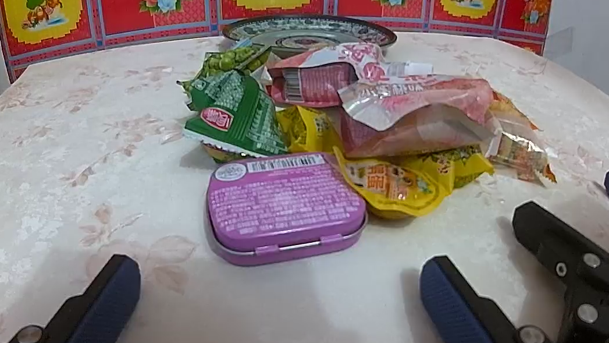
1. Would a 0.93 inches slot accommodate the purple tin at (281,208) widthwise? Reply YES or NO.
NO
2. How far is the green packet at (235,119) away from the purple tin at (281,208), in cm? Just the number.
5.4
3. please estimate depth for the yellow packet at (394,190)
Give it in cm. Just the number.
13.1
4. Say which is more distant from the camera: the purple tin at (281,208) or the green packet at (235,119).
green packet
